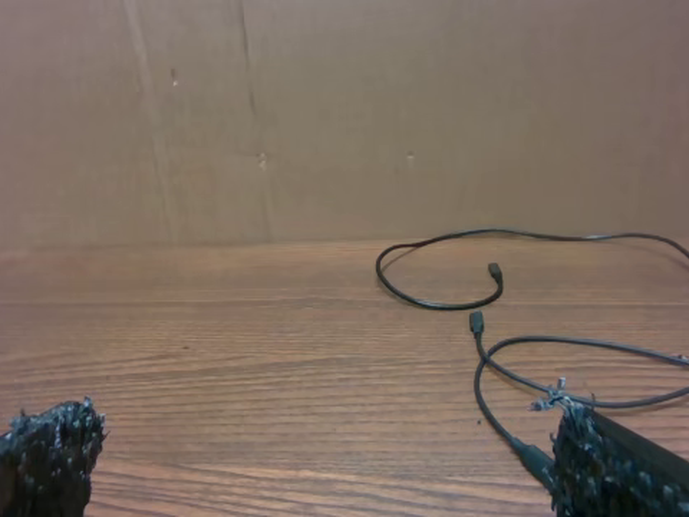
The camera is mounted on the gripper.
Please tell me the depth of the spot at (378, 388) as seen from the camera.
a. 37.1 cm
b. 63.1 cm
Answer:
a. 37.1 cm
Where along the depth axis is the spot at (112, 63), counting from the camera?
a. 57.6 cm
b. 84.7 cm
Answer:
a. 57.6 cm
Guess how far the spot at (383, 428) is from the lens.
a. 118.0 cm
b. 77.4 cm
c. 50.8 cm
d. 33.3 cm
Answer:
d. 33.3 cm
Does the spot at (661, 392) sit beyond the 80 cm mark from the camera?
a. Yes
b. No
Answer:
b. No
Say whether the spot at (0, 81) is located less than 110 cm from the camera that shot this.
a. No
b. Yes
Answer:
b. Yes
